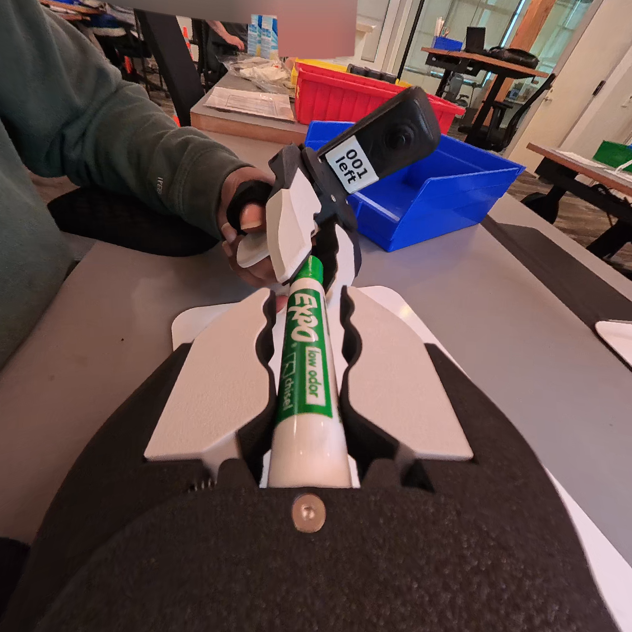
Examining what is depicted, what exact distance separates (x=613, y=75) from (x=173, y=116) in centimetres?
514.7

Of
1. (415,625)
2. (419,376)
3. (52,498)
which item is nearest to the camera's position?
(415,625)

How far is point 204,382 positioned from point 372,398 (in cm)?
4.6

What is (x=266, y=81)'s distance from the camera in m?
1.038

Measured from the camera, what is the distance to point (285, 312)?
10.51 inches

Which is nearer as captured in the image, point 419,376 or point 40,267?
point 419,376

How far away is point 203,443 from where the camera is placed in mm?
64

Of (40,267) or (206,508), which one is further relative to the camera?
(40,267)

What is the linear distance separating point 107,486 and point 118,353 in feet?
0.594

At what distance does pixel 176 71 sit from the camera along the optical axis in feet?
2.587

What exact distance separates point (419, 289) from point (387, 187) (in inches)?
12.55

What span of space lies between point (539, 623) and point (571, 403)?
296 millimetres

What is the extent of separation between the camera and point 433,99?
82.7cm

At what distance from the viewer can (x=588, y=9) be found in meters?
3.568

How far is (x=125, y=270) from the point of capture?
267mm

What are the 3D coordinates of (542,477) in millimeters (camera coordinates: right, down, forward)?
(46, 32, 60)

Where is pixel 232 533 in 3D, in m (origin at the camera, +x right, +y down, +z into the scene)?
(-0.014, 0.035, 0.048)

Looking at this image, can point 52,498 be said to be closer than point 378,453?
No

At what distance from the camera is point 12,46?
21.7 cm

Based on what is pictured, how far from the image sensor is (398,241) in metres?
0.379

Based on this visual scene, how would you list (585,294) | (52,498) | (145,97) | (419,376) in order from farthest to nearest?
(585,294), (145,97), (52,498), (419,376)

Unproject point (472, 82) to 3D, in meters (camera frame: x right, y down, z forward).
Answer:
(2.603, -3.910, 4.816)

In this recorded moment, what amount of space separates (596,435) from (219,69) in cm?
327.7
